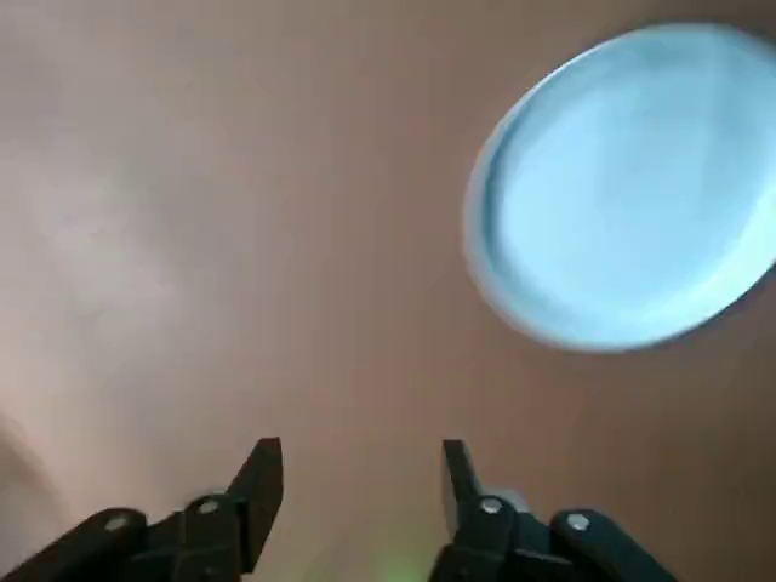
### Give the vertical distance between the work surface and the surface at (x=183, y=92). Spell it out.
Zero centimetres.

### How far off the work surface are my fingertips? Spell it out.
Eighteen centimetres.

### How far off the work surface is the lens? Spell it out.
Twenty-nine centimetres.

